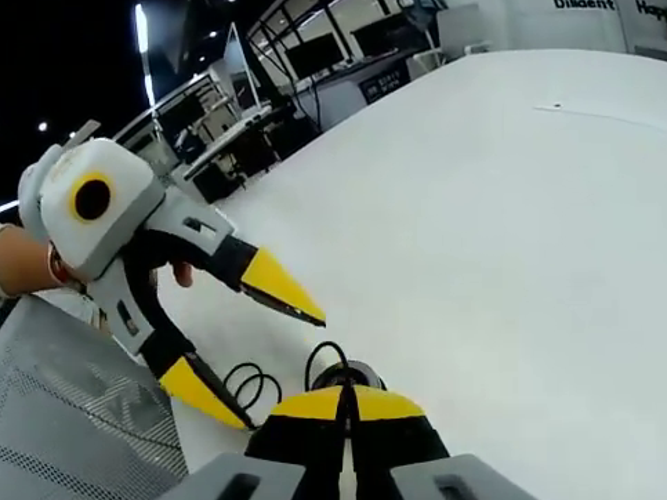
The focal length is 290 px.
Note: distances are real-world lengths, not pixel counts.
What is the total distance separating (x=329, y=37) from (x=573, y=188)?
9.468 ft

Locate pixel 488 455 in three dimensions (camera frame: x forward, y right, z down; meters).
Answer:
(0.098, 0.072, 0.096)

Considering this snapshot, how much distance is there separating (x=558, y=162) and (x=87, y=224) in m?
0.375

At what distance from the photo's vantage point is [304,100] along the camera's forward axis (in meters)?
2.172

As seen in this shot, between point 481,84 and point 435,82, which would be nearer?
point 481,84

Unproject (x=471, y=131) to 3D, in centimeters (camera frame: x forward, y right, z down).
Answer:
(33.9, 18.5, -15.9)

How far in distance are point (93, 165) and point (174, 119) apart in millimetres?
3702

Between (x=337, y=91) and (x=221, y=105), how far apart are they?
2425 mm

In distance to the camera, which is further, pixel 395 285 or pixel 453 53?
pixel 453 53

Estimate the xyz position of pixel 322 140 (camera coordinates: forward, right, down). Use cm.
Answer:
(62.0, -2.5, -24.4)

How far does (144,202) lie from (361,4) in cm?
397.9

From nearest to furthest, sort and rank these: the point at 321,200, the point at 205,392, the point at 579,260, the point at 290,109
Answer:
the point at 205,392
the point at 579,260
the point at 321,200
the point at 290,109

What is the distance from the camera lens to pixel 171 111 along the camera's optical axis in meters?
2.885

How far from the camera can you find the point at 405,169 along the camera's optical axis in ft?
1.111

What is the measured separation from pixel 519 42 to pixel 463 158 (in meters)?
1.035

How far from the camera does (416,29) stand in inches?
70.33

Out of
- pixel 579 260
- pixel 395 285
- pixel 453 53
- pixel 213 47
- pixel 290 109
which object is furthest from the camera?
pixel 213 47

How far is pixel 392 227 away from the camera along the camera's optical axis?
0.870 ft

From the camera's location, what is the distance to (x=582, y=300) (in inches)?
4.90

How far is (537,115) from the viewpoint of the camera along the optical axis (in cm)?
29.7

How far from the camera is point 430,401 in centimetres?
13.5

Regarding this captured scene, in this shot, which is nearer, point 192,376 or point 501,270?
point 192,376

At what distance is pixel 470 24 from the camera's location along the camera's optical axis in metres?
1.454
